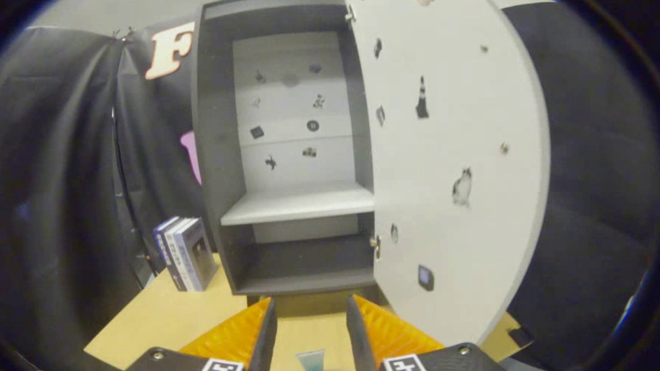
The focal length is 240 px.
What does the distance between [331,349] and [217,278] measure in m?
0.213

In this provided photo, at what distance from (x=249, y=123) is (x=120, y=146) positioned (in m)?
0.250

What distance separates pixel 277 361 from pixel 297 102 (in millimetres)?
334

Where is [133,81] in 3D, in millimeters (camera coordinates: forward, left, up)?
(274, 327, 221)

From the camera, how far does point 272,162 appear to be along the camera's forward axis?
0.983 feet

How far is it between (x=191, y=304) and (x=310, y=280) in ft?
0.566

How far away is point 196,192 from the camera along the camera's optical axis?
0.348m

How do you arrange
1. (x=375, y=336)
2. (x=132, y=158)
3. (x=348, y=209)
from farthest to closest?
1. (x=132, y=158)
2. (x=348, y=209)
3. (x=375, y=336)

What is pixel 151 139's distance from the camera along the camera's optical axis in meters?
0.310

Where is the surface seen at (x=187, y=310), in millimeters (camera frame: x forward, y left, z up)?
(226, 177, -177)

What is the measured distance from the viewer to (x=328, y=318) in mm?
231

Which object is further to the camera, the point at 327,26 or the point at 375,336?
the point at 327,26

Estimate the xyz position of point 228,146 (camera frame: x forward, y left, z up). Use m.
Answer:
(0.245, 0.109, 0.051)

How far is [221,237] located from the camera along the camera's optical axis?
19.6 cm

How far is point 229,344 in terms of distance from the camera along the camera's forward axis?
7.0 centimetres

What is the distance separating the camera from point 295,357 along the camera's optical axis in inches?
6.76

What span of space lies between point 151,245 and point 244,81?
35.5 cm

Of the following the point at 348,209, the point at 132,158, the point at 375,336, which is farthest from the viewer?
the point at 132,158

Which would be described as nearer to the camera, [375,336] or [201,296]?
[375,336]

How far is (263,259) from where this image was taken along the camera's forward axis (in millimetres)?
269

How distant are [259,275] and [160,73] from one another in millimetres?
384

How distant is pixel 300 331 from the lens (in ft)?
0.688

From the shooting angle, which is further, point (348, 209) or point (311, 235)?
point (311, 235)
